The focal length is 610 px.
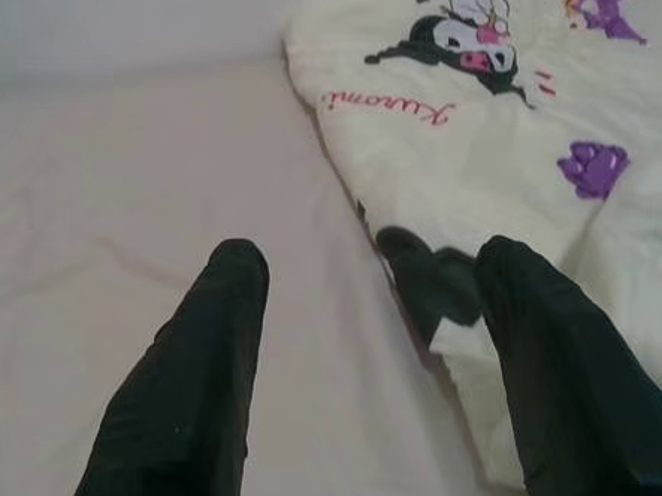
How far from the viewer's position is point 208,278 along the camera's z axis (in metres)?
0.089

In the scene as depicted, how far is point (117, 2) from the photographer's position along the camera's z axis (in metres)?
0.788

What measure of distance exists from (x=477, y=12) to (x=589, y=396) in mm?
848

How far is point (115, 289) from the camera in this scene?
21.70 inches

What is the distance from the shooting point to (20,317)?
52.8 cm

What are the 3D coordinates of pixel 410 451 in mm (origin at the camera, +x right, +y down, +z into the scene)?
(55, 142, 438)

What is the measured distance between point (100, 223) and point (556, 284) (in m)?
0.590

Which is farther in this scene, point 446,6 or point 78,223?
point 446,6

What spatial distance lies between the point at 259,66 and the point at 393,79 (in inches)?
9.00

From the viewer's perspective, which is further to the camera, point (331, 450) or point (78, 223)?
point (78, 223)

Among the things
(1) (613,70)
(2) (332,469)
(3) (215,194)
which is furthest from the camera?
(1) (613,70)

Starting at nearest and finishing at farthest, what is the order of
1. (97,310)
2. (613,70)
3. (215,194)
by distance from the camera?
(97,310)
(215,194)
(613,70)

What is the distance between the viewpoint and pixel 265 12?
0.839 m

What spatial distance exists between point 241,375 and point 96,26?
848 mm

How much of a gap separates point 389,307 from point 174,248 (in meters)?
0.216

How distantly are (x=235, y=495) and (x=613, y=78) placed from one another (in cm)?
81.4

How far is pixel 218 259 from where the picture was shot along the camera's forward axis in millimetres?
97

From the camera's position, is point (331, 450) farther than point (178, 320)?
Yes

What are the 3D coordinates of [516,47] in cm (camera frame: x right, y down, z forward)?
(24.9, -27.1, 81.1)

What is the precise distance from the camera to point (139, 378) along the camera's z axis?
0.225 ft

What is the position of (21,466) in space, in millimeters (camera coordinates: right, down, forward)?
(-220, 155, 433)

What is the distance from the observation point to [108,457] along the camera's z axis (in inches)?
2.47

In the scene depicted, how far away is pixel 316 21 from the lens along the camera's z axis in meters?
0.823
